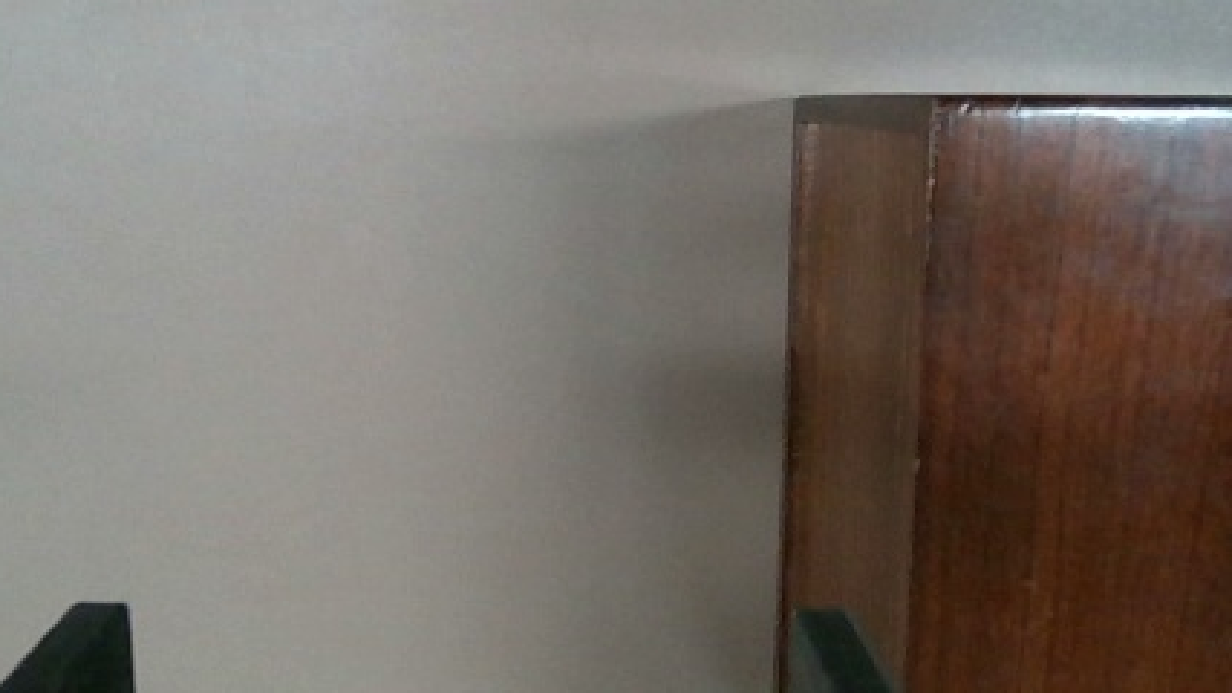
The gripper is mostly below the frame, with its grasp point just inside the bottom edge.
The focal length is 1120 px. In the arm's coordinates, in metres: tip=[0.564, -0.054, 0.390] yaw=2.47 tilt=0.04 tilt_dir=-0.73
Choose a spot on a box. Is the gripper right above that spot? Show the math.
Box: pixel (1126, 463)
Spot straight below the gripper: (545, 299)
Error right in the image ≈ 0.186 m
Error up in the image ≈ -0.025 m
Image right, in the arm's axes = (cos(yaw), sin(yaw)) = (cos(2.47), sin(2.47)) = (-0.783, 0.622)
Image up, in the arm's axes = (-sin(yaw), cos(yaw)) = (-0.622, -0.783)
Move = error right × image right + error up × image up = 0.186 × (-0.783, 0.622) + (-0.025) × (-0.622, -0.783) = (-0.130, 0.135) m
Target = tip + move = (0.564, -0.054) + (-0.130, 0.135) = (0.434, 0.081) m
Distance to move = √((-0.130)² + 0.135²) = 0.187 m
Lined up (within 0.02 m)? 0.187 ≥ 0.02, so no
